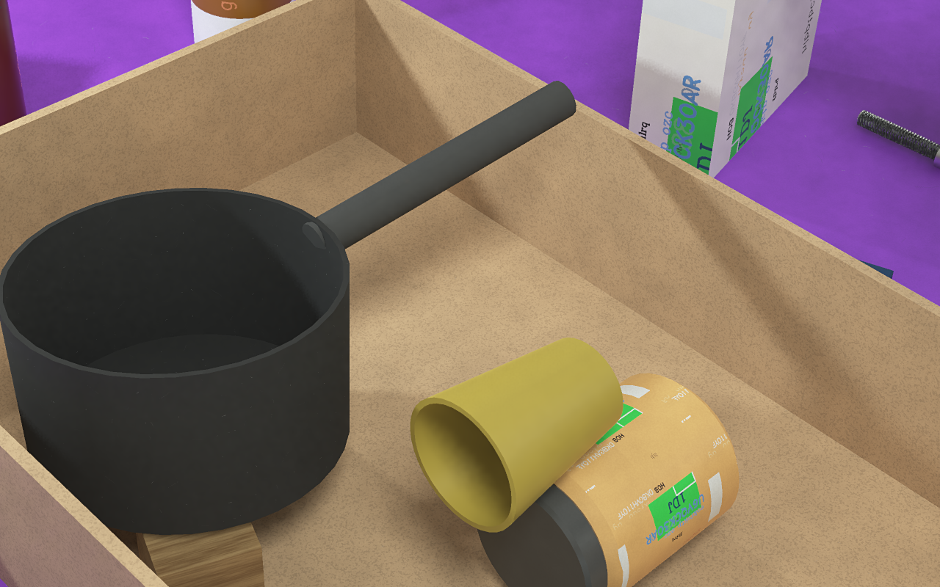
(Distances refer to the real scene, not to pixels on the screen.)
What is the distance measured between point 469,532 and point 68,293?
24.5cm

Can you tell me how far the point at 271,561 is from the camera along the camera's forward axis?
0.840 m

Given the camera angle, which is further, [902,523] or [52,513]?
[902,523]

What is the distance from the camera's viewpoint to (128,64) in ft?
3.941

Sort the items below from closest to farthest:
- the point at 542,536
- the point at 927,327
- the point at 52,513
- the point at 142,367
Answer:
the point at 52,513 → the point at 542,536 → the point at 927,327 → the point at 142,367

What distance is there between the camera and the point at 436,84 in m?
1.047

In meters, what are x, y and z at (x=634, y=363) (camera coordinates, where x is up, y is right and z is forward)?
(-0.041, 0.097, 0.964)

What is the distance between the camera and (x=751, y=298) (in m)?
0.919

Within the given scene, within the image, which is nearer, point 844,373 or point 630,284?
point 844,373

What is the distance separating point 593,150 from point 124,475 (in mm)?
349

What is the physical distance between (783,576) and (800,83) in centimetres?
48.0

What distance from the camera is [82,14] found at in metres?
1.253

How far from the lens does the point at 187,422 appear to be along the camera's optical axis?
747 mm

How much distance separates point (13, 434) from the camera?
90.4 cm

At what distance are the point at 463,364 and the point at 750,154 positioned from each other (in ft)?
0.984

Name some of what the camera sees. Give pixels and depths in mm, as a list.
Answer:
- bolt [899,136]: 1140 mm
- jar [625,495]: 778 mm

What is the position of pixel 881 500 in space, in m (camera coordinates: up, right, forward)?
(-0.112, 0.222, 0.886)

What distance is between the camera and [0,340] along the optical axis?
0.962m
